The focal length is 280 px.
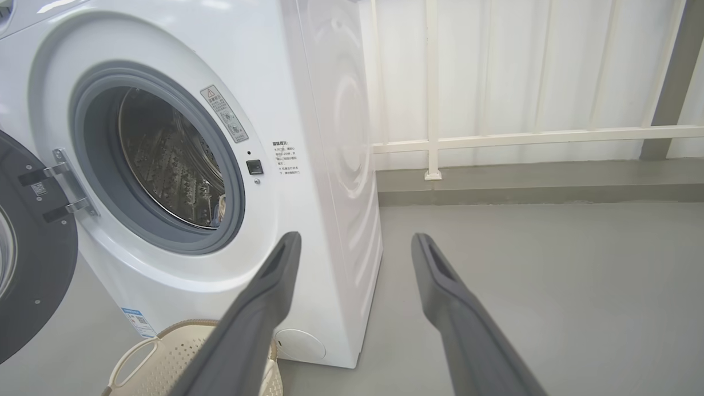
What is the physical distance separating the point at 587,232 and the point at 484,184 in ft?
1.082

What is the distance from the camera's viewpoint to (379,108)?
104.5 cm

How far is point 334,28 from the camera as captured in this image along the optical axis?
0.423 m

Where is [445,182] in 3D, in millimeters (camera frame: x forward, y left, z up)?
(1065, -352, 61)

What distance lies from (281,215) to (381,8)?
0.849 meters

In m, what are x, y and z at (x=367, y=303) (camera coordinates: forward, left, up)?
(0.625, -0.032, -0.234)

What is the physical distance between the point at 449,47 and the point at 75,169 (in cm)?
103.9

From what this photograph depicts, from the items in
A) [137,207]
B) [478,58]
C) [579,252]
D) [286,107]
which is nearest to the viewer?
[286,107]

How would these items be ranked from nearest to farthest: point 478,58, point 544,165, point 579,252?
point 579,252, point 478,58, point 544,165

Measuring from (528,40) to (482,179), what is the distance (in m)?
0.470

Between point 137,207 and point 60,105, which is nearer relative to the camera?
point 60,105

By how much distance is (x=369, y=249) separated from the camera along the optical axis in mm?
654

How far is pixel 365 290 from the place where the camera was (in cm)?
60.6

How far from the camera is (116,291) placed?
0.592 m

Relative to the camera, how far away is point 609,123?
3.071 feet

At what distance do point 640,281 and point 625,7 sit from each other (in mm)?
786

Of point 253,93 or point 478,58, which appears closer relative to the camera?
point 253,93

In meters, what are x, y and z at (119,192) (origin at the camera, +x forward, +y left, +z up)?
(0.500, 0.435, 0.009)

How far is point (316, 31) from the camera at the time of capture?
0.358 meters

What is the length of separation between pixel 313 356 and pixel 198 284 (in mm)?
260

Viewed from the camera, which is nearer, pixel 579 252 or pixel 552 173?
pixel 579 252

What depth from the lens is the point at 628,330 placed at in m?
0.521

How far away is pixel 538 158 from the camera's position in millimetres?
1070
